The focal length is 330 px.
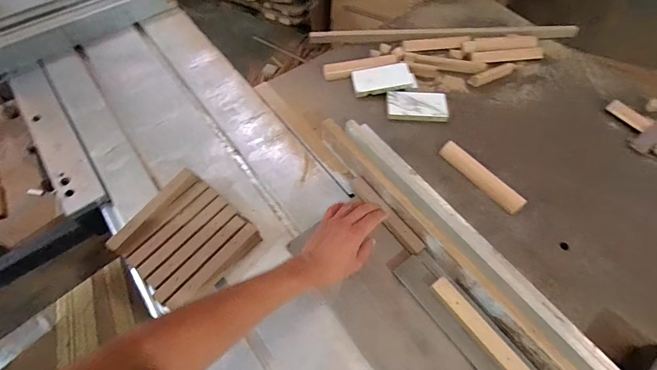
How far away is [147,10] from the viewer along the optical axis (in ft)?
2.86

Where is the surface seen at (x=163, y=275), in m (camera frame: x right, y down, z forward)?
(-0.262, 0.144, 0.532)

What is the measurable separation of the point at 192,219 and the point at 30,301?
990 millimetres

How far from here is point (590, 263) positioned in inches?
23.07

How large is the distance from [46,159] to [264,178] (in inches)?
16.72

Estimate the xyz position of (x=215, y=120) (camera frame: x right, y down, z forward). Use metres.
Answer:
(-0.247, -0.140, 0.732)

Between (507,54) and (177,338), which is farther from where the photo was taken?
(507,54)

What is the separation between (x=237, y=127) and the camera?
71.1 cm

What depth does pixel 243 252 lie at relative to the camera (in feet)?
1.85

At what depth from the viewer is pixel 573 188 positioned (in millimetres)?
663

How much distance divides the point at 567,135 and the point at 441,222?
43.0cm

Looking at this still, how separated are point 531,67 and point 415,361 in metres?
0.73

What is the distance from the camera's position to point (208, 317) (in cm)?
35.4

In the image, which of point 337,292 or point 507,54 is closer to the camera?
point 337,292

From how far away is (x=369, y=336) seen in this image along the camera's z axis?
1.686ft

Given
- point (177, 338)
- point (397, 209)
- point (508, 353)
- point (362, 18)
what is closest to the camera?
point (177, 338)

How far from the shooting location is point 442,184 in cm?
65.8

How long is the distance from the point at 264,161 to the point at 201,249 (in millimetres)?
212

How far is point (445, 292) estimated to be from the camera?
0.51 metres

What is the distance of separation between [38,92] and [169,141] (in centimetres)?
34.3

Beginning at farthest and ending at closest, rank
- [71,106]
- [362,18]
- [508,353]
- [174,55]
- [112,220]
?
[362,18]
[174,55]
[71,106]
[112,220]
[508,353]

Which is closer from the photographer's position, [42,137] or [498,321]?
[498,321]

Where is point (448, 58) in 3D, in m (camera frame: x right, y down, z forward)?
(0.290, -0.305, 0.807)
